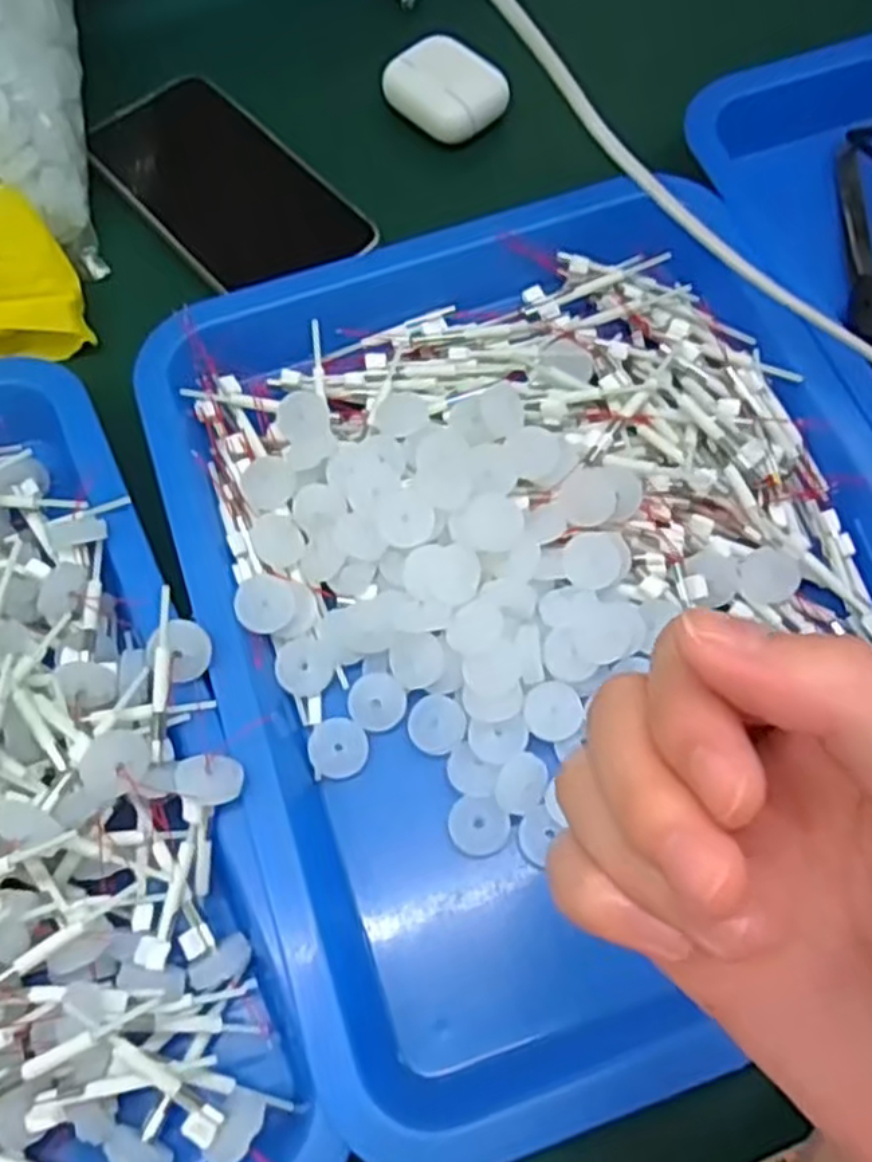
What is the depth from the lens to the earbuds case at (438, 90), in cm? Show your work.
Edges: (397, 54), (491, 125)
True size across the line of sight ≈ 5.9 cm
Apparent size = √((491 − 397)² + (125 − 54)²) = 118 px
Focal length ≈ 920 px
Depth = focal length × true size / apparent size = 920 × 5.9 / 118 = 46.0 cm
